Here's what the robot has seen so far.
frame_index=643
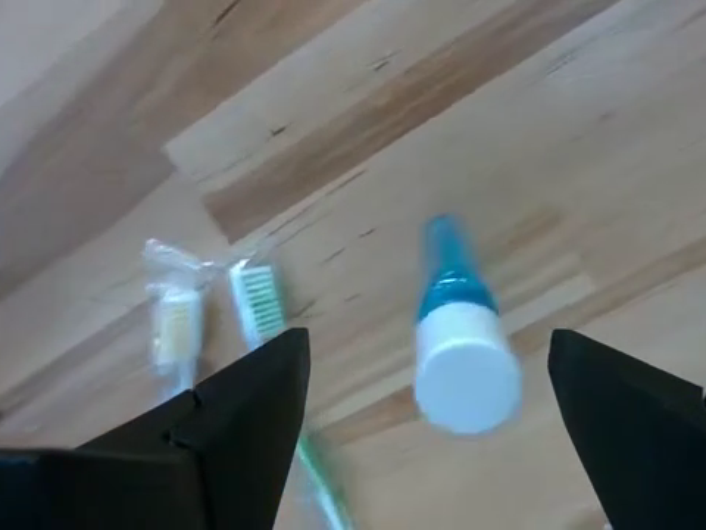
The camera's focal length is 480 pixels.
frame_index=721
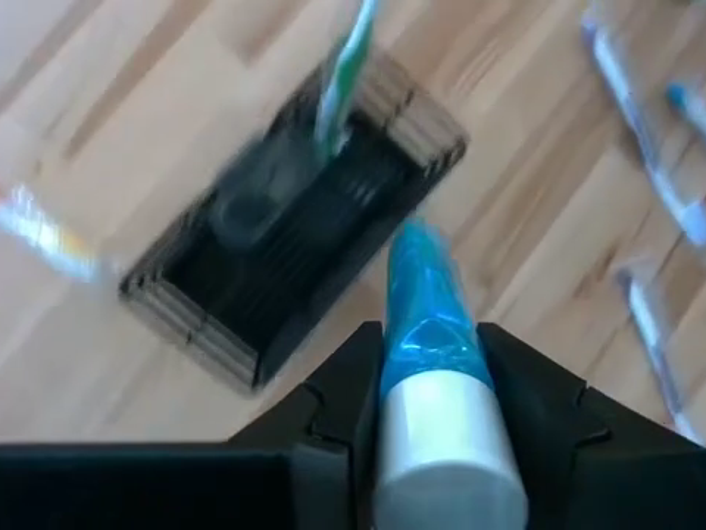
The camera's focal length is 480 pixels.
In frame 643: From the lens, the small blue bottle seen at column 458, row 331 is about 10 centimetres away.
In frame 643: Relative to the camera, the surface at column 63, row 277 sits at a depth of 20 centimetres.
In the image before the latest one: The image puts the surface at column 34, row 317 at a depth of 21 centimetres.
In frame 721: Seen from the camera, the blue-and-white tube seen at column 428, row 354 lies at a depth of 9 centimetres.
